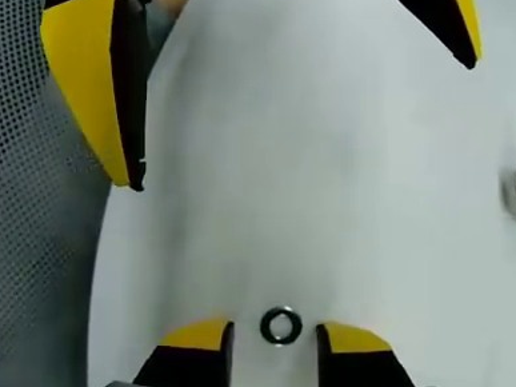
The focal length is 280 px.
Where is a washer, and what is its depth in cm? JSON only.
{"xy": [280, 326], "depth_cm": 12.1}
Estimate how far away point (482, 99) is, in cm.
14.3
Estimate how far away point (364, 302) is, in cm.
12.1
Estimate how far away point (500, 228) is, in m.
0.12
